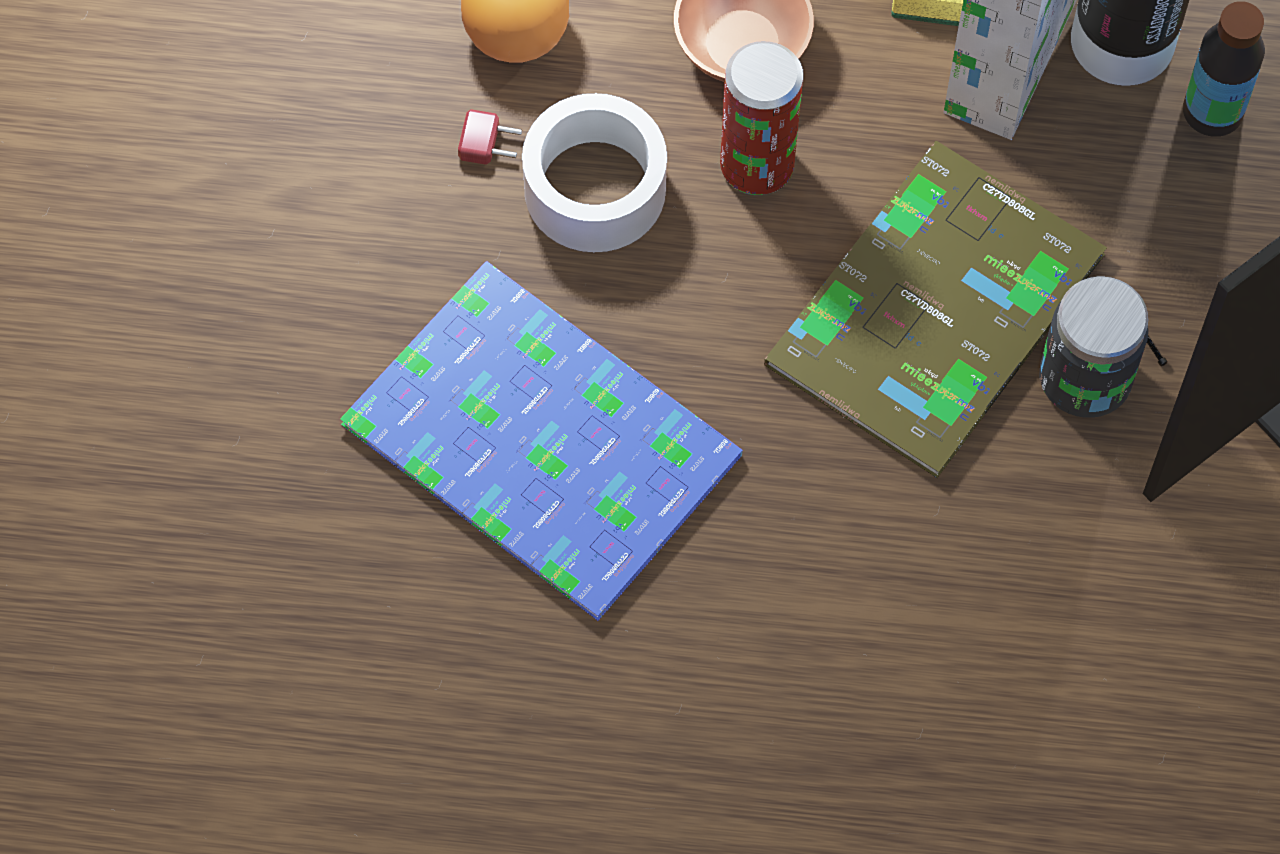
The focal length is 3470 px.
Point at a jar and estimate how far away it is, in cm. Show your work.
Location: (1094, 347)
Opposite edges: (1049, 332), (1139, 361)
Apparent span = √((1139 - 1049)² + (361 - 332)²) = 95 px
True span ≈ 6.3 cm
Distance from the camera = focal length · true span / apparent span = 3470 · 6.3 / 95 = 230.1 cm
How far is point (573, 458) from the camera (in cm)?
237.8
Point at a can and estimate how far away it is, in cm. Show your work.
Location: (760, 117)
Opposite edges: (723, 116), (798, 120)
Apparent span = √((798 - 723)² + (120 - 116)²) = 75 px
True span ≈ 5.1 cm
Distance from the camera = focal length · true span / apparent span = 3470 · 5.1 / 75 = 236.0 cm
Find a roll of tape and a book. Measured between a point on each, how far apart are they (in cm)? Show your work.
Roll of tape: pixel (594, 127), depth ≈ 246.9 cm
Book: pixel (934, 308), depth ≈ 242.4 cm
Gap across the image ≈ 27.1 cm
Depth gap = 246.9 - 242.4 = 4.5 cm
Distance = √(gap across the image² + depth gap²) = √(27.1² + 4.5²) = 27.5 cm
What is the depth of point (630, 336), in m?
2.427
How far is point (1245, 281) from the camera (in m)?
1.976
